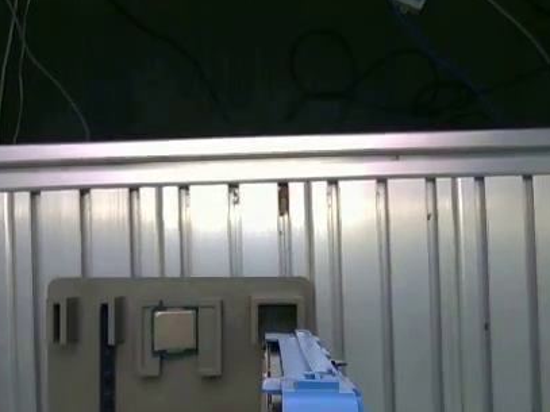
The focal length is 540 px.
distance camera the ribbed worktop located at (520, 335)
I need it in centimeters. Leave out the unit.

42.7

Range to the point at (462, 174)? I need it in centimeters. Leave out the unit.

44.2

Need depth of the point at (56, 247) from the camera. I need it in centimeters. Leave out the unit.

43.0

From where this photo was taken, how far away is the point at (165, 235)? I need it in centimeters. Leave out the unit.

43.2

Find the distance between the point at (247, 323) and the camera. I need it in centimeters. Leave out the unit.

41.4

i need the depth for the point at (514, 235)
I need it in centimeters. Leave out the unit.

43.7

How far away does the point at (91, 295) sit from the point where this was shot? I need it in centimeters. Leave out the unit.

41.5

